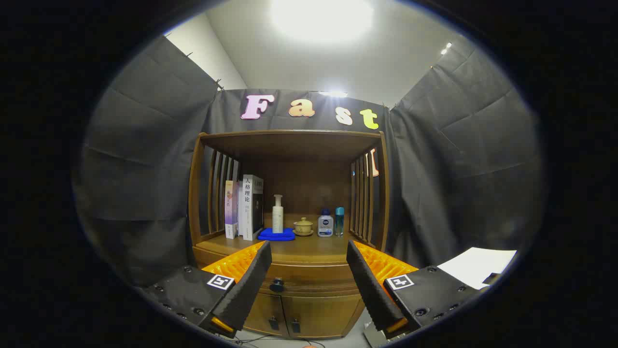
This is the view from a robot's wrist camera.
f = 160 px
[INFO] depth of the spot at pixel (396, 106): 1.36 metres
[INFO] depth of the spot at pixel (349, 203): 0.71 metres
[INFO] depth of the spot at pixel (422, 206): 0.87 metres
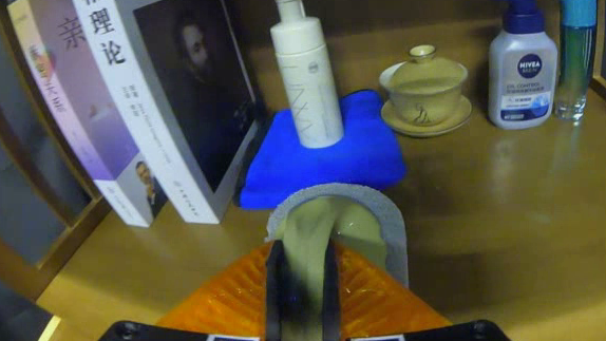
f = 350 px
[INFO] depth of the spot at pixel (597, 49): 0.25 metres
[INFO] depth of the spot at pixel (191, 315): 0.10 metres
[INFO] depth of the spot at pixel (439, 69): 0.27 metres
